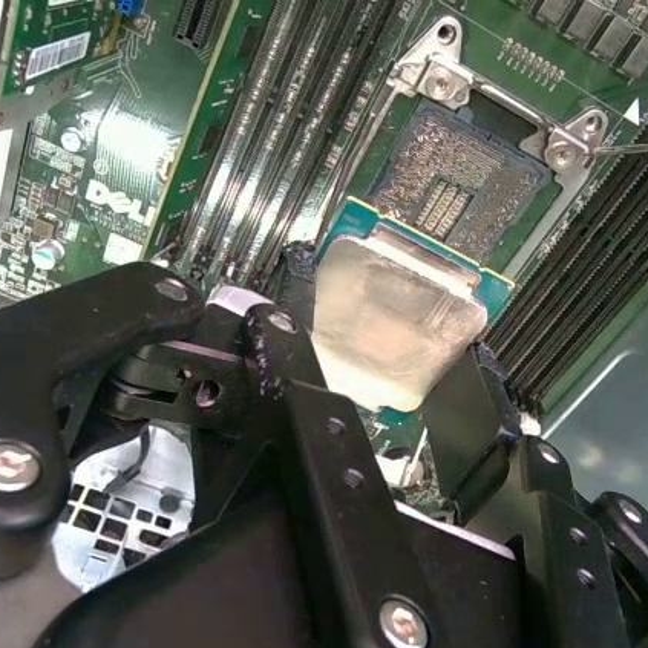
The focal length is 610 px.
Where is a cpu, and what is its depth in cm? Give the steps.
Position in the image: (397, 313)
Edge pixels: (314, 276), (458, 355)
Size in pixels = √((458 − 314)² + (355 − 276)²) = 164 px
Physical size ≈ 4.1 cm
Distance from the camera = focal length × physical size ÷ size in pixels = 610 × 4.1 ÷ 164 = 15.2 cm
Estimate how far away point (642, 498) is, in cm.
20.2
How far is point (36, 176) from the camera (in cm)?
20.8
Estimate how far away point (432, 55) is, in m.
0.181
